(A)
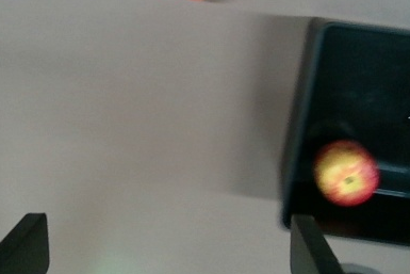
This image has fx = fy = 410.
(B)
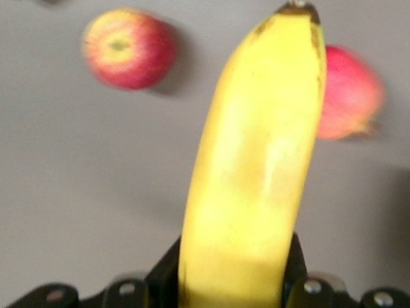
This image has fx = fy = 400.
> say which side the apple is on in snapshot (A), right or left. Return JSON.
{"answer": "right"}
